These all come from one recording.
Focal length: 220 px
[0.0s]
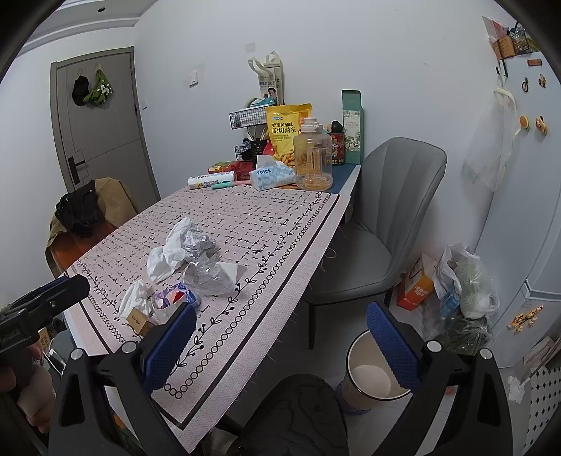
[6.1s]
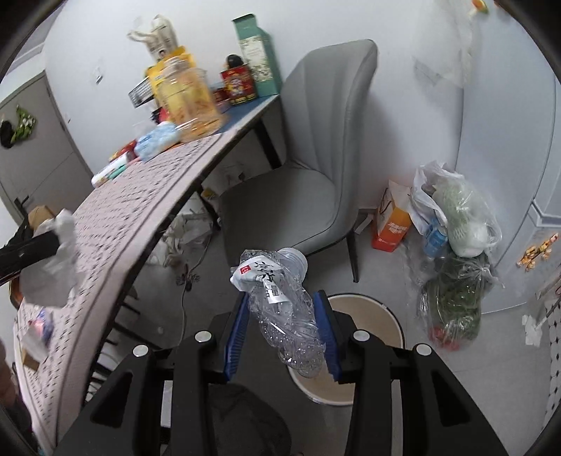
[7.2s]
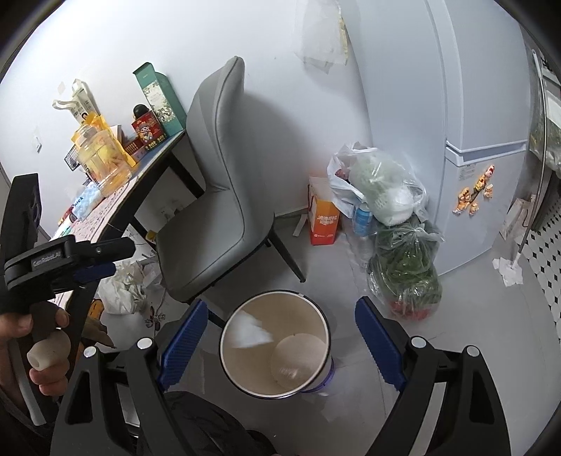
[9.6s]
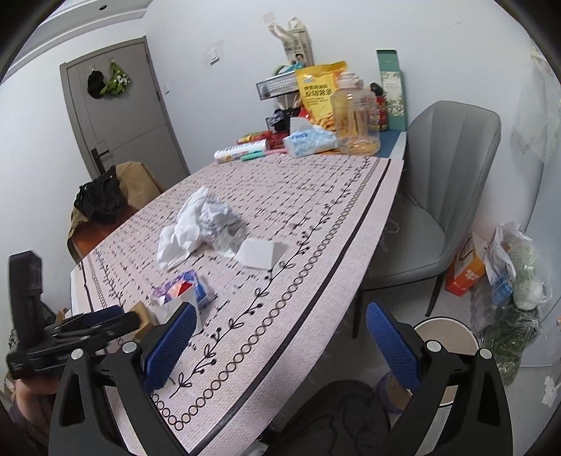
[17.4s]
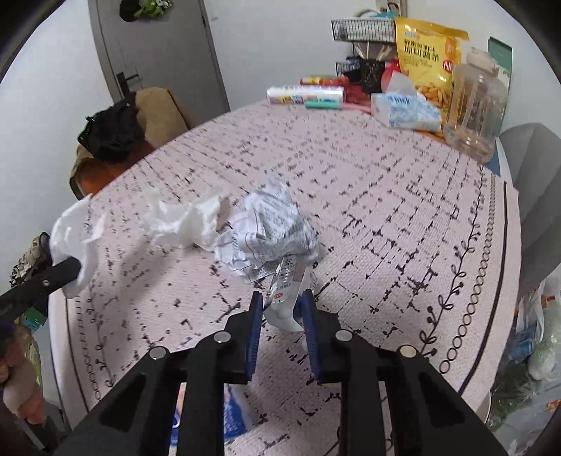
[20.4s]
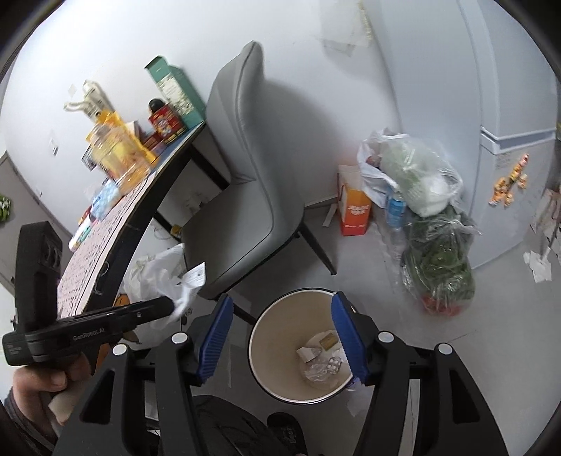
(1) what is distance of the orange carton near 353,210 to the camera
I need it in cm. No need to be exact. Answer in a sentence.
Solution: The camera is 86 cm from the orange carton near 353,210.
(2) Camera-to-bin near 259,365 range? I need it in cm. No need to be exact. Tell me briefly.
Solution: About 40 cm.
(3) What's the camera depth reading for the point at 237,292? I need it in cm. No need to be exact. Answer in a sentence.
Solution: It's about 107 cm away.
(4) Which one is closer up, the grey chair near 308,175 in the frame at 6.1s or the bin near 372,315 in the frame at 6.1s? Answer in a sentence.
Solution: The bin is nearer the lens.
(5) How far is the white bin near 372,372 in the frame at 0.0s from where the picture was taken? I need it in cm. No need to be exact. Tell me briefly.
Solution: Somewhere near 63 cm.
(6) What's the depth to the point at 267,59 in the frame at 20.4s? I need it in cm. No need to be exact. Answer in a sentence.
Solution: The depth is 59 cm.
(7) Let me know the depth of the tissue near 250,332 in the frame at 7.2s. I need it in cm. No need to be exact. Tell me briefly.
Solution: 51 cm or so.
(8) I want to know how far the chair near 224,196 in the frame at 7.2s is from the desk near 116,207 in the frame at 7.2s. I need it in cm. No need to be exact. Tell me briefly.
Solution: Close to 49 cm.
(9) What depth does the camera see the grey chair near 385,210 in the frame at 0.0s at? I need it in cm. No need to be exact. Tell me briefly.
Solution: 85 cm, roughly.
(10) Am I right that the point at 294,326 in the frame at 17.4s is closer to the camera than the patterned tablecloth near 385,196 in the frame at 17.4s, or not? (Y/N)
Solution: Y.
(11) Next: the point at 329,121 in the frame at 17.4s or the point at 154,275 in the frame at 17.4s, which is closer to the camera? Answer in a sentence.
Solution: The point at 154,275 in the frame at 17.4s is the nearer one.
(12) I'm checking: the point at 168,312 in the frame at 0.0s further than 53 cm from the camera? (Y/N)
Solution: N.
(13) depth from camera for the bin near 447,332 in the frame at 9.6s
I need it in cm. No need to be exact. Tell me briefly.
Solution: About 41 cm from the camera.
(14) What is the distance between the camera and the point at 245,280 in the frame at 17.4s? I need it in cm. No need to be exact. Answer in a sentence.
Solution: It's roughly 18 cm from the lens.
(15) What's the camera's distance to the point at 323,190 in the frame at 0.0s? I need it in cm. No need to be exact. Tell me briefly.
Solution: 66 cm, roughly.
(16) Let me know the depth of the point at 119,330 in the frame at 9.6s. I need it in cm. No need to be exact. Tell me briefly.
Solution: Roughly 14 cm.
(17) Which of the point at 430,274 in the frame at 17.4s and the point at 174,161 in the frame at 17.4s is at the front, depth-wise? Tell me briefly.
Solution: The point at 430,274 in the frame at 17.4s.
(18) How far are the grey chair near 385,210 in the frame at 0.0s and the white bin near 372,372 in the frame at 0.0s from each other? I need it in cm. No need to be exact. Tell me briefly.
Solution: Approximately 66 cm.
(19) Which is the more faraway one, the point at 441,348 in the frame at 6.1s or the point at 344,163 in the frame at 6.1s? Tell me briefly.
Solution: The point at 441,348 in the frame at 6.1s, I'd say.
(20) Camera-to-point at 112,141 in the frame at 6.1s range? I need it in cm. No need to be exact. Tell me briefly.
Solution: Looks like 106 cm.
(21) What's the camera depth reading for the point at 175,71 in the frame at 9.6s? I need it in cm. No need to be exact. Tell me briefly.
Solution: Maybe 118 cm.
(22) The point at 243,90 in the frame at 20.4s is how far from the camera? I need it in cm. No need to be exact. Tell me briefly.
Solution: 35 cm from the camera.
